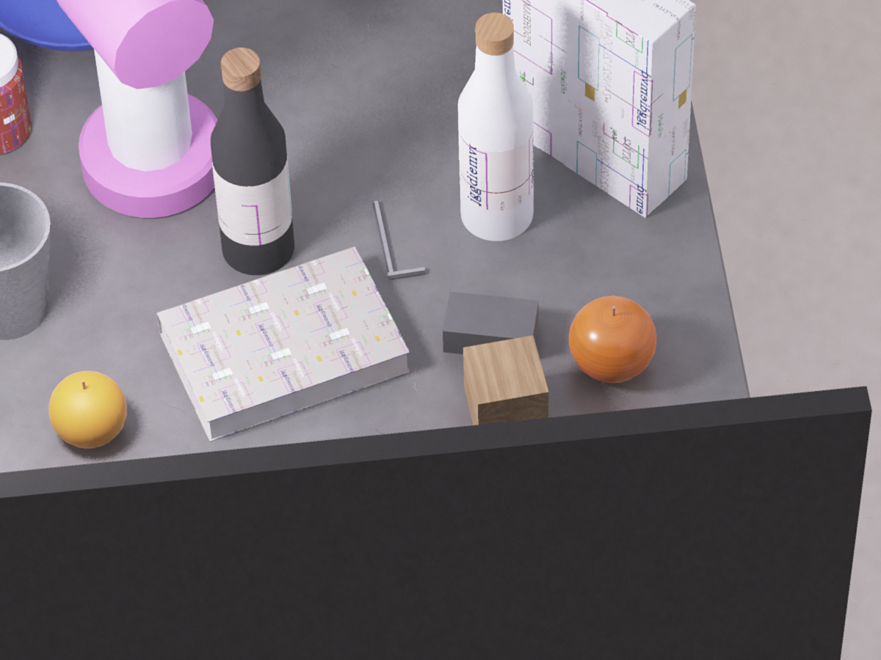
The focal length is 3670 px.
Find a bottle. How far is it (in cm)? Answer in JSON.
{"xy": [495, 138], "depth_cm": 291.6}
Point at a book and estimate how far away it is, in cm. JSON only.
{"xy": [283, 343], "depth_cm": 292.8}
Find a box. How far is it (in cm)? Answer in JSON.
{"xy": [610, 89], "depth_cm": 294.3}
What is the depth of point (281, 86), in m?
3.13
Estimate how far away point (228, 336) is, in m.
2.93
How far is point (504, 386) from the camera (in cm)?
286.2
